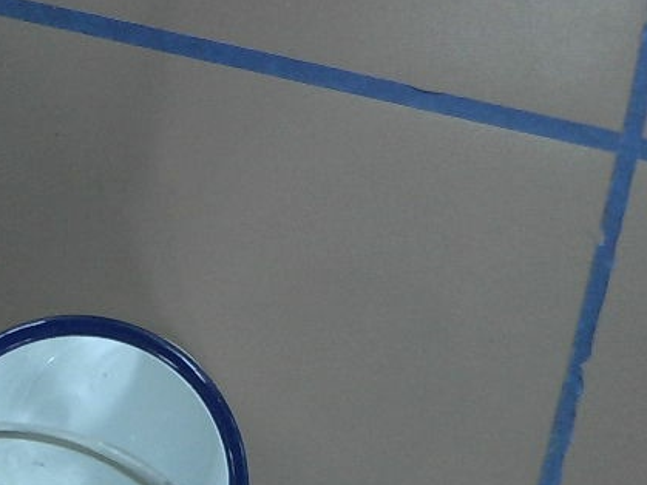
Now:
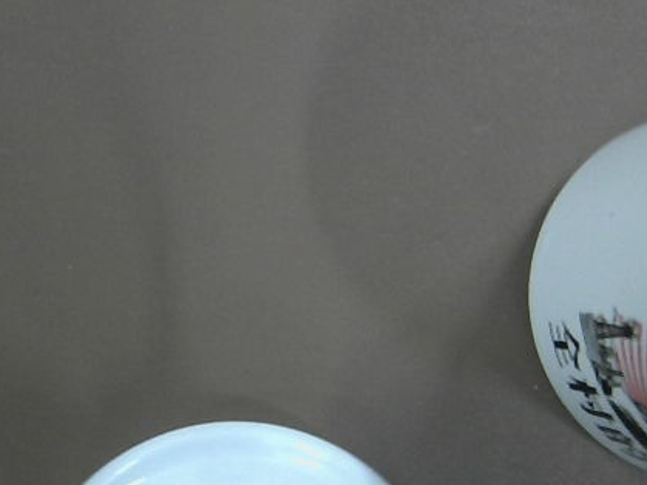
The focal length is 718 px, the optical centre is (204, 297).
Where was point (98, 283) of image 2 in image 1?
out of view
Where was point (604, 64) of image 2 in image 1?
[88, 290]
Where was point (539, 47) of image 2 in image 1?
[52, 272]
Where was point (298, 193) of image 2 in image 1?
out of view
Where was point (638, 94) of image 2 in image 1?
[104, 312]
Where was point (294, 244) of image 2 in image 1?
out of view
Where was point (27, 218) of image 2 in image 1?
out of view
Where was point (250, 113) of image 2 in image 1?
out of view
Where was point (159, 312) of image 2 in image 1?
out of view
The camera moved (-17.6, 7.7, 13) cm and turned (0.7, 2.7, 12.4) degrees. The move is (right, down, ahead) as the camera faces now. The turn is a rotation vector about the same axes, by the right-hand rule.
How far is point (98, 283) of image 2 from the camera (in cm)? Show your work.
Same point in image 1: out of view, so can't triangulate
Estimated depth ≈ 19.1 cm
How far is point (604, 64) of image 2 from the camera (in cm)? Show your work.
Same point in image 1: (88, 290)
Lens distortion: small
Corrected for the turn = (88, 290) rotated by (-0.7, -2.7, -12.4) degrees = (55, 328)
Shift in x = 55 - 604 = -549 px
Pixels from centre = 55 - 204 = -149 px
Depth = (focal length * move right - pixels from centre * move ahead) / shift = (718 * (-17.6) - (-149) * 13) / (-549) = (-12636.8 - (-1937)) / (-549) = -10699.8 / (-549) = 19.5 cm
